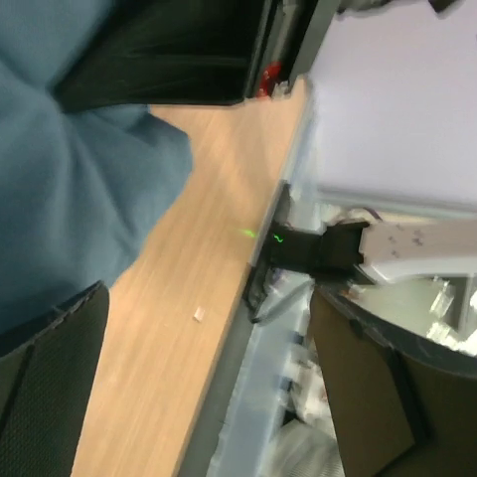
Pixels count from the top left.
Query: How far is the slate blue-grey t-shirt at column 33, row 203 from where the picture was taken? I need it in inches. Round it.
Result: 6
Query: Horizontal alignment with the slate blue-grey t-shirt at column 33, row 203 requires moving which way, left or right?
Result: left
